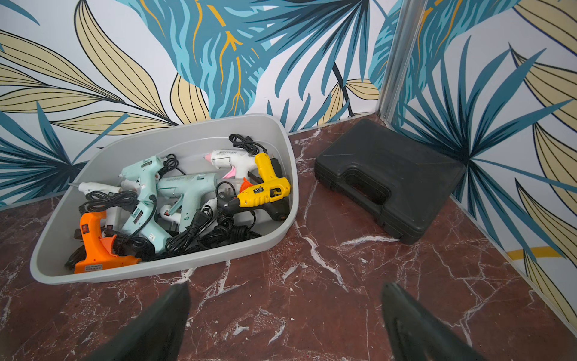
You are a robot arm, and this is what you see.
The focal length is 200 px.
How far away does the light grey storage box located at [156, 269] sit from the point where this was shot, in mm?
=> 307
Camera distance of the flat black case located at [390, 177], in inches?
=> 15.1
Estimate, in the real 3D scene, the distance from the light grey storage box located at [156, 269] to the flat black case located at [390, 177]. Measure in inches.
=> 16.6
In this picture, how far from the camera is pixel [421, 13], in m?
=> 0.444
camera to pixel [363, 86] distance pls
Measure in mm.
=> 578
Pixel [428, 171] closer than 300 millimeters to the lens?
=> No
